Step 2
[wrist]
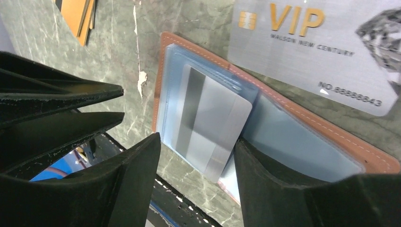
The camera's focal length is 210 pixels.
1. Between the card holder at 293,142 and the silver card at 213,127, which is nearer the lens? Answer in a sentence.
In this photo, of the silver card at 213,127 and the card holder at 293,142, the one closer to the camera is the card holder.
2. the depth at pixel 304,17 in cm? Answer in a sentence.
Along the camera's viewing axis, pixel 304,17 is 9.5 centimeters out.
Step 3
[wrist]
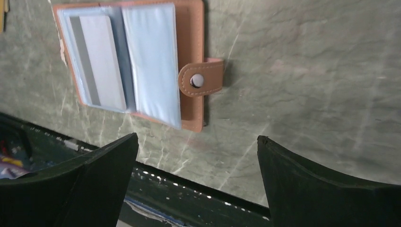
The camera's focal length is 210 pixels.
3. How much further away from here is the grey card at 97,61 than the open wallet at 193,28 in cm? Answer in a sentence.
Taking the open wallet at 193,28 as the reference, the grey card at 97,61 is farther away by 4.2 centimeters.
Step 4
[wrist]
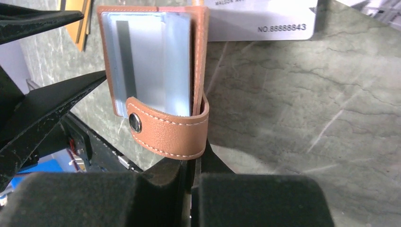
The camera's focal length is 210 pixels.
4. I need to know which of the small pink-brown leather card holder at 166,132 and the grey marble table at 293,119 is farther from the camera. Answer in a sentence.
Comparing the grey marble table at 293,119 and the small pink-brown leather card holder at 166,132, the more distant object is the grey marble table.
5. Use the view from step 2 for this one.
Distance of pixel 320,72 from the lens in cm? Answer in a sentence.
The camera depth at pixel 320,72 is 9.8 centimeters.
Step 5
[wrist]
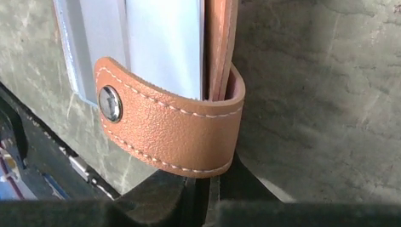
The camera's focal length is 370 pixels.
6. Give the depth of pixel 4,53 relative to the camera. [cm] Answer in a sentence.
Pixel 4,53 has a depth from the camera of 34.8 centimeters.
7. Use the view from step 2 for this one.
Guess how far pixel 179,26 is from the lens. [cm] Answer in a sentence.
The camera is separated from pixel 179,26 by 14.9 centimeters.
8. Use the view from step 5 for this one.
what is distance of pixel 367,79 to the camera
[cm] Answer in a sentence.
The estimated depth of pixel 367,79 from the camera is 9.8 centimeters.
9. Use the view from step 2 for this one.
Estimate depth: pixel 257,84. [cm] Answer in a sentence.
The camera depth at pixel 257,84 is 12.7 centimeters.
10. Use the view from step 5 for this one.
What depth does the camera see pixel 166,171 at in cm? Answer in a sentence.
The range from the camera to pixel 166,171 is 9.9 centimeters.
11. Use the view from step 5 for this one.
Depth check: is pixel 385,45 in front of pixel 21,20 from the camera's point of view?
yep
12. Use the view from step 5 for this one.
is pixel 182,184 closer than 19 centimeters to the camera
yep
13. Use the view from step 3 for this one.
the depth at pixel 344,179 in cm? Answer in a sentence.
The distance from the camera to pixel 344,179 is 6.8 centimeters.
